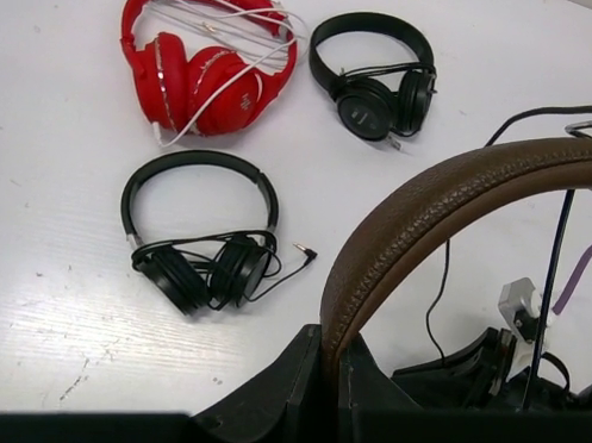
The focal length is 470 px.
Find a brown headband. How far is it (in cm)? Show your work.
Pixel: (473, 183)
Edge pixels: (322, 320), (586, 139)
Span in pixels = √((586 − 322)² + (320 − 139)²) = 320 px
Actual span ≈ 8.1 cm
Distance = focal length × actual span / span in pixels = 470 × 8.1 / 320 = 11.9 cm
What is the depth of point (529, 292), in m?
0.383
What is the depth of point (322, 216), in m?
0.516
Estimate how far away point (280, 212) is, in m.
0.503
